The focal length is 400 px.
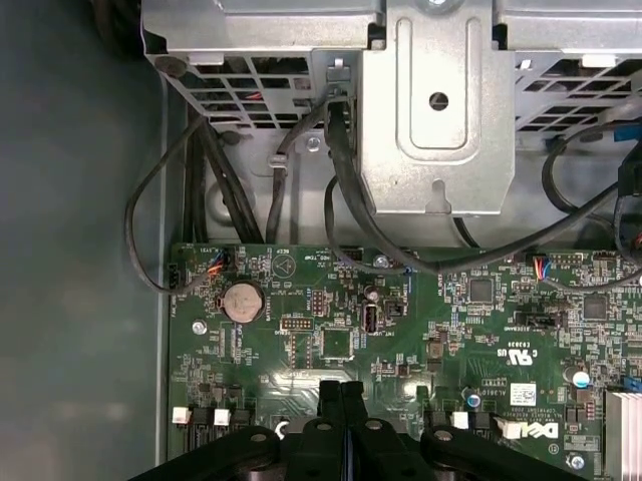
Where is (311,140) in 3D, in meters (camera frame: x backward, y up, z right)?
(-0.219, 0.057, -0.004)

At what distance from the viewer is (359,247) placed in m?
0.21

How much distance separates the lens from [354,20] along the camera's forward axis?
12.8 centimetres

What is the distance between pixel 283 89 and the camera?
6.42 inches

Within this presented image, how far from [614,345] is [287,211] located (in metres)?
0.18

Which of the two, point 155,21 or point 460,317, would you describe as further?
point 460,317

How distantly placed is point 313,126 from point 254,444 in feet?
0.47

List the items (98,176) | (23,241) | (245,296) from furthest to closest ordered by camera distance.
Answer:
(245,296), (98,176), (23,241)

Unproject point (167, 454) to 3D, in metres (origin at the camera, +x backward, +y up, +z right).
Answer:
(-0.208, -0.111, -0.080)

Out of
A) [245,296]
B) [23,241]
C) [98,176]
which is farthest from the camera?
[245,296]

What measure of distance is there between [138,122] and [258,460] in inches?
5.94

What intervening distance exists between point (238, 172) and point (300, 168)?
0.04 metres

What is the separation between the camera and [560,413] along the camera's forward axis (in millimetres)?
202

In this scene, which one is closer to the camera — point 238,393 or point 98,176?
point 98,176

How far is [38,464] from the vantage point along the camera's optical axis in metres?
0.12

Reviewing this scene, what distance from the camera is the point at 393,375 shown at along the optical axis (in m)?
0.20

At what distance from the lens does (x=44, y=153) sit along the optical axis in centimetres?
12.2

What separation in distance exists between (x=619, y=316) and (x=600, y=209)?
0.181ft

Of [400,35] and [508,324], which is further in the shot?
[508,324]

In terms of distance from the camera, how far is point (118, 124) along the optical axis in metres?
0.16

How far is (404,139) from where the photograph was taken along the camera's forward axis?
0.411ft

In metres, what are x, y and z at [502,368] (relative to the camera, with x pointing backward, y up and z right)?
(-0.203, -0.063, 0.094)

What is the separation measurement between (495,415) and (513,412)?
0.43 inches
